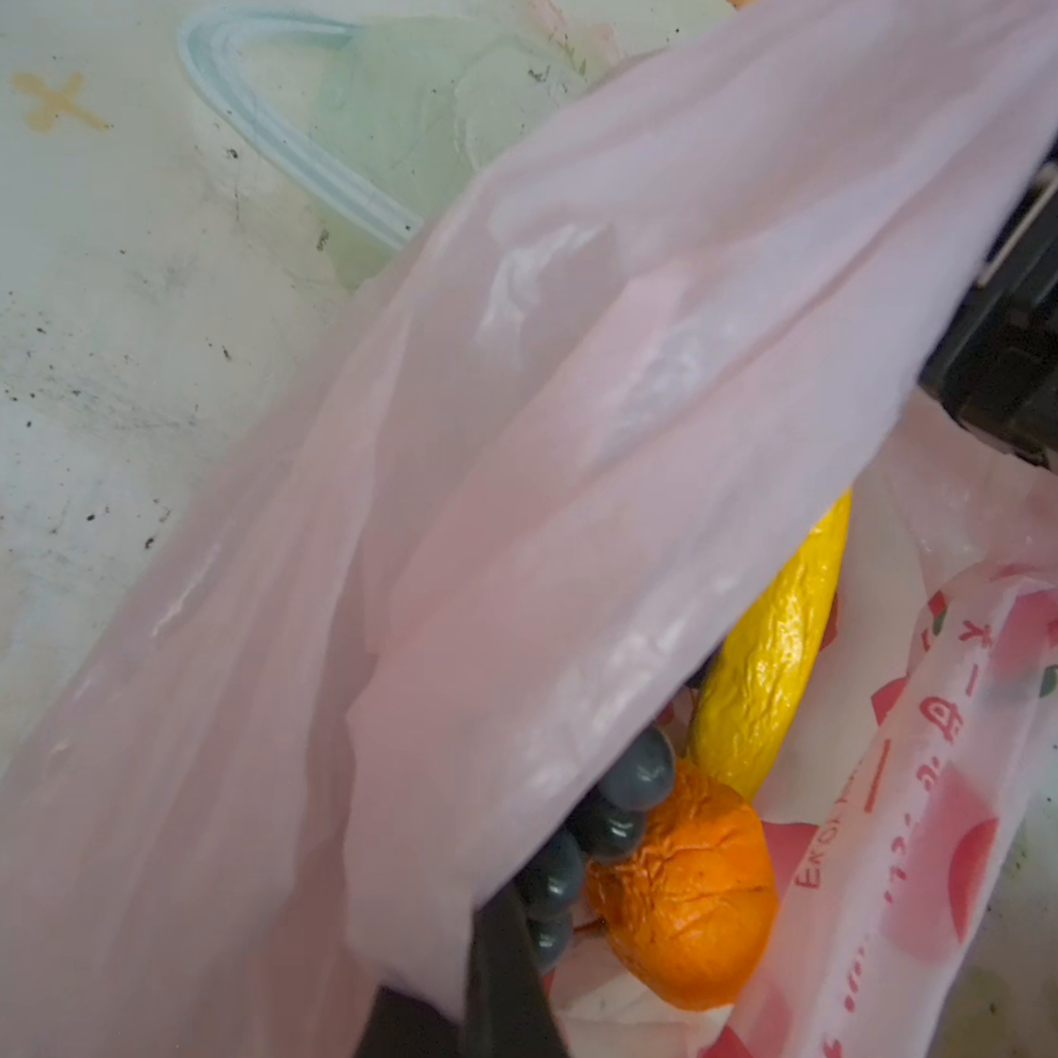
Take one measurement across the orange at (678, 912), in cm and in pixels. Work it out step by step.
True span ~ 4.6 cm
Edge pixels: (630, 969), (759, 820)
Apparent span = sqrt((759 - 630)**2 + (969 - 820)**2) = 197 px
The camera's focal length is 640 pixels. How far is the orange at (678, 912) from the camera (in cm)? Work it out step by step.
Distance from the camera = focal length * true span / apparent span = 640 * 4.6 / 197 = 14.9 cm
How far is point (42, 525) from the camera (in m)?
0.153
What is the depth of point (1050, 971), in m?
0.276
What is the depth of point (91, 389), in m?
0.166
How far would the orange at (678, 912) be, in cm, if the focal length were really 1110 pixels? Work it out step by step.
Distance from the camera = focal length * true span / apparent span = 1110 * 4.6 / 197 = 25.9 cm
